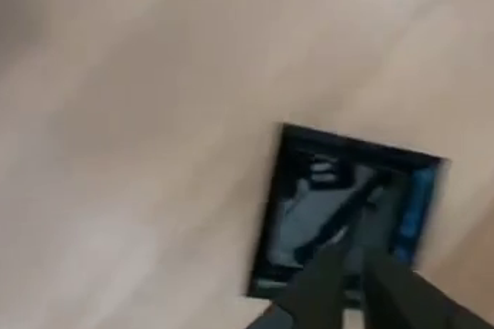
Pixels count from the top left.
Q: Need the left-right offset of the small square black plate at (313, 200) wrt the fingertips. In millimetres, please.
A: Just about 12 mm left.
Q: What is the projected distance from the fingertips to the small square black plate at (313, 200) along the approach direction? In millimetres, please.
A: That'd be 67 mm.
